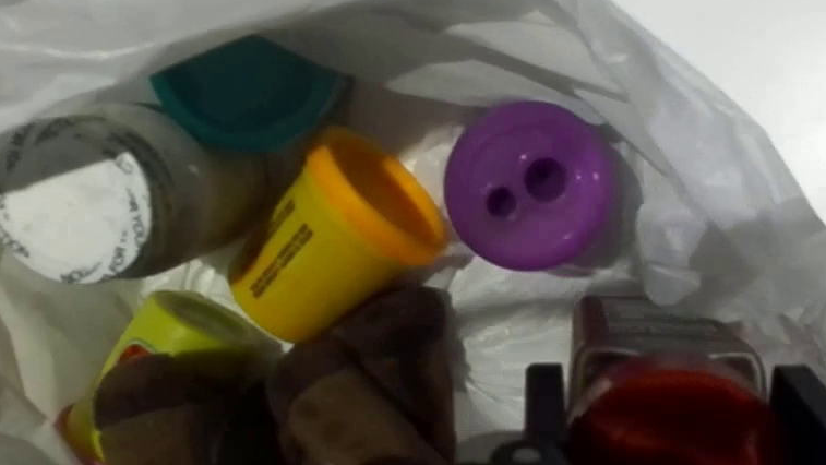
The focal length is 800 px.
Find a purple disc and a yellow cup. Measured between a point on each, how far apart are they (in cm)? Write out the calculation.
Purple disc: pixel (528, 152), depth ≈ 20.7 cm
Yellow cup: pixel (297, 272), depth ≈ 23.3 cm
Offset in the image plane ≈ 7.4 cm
Depth offset = 23.3 - 20.7 = 2.6 cm
Distance = sqrt(offset in the image plane^2 + depth offset^2) = sqrt(7.4^2 + 2.6^2) = 7.8 cm
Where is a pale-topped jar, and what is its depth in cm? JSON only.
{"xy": [73, 219], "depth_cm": 18.8}
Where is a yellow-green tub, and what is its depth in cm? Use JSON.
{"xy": [188, 328], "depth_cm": 24.7}
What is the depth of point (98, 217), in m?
0.188
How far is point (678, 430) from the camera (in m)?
0.151
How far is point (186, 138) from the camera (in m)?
0.206
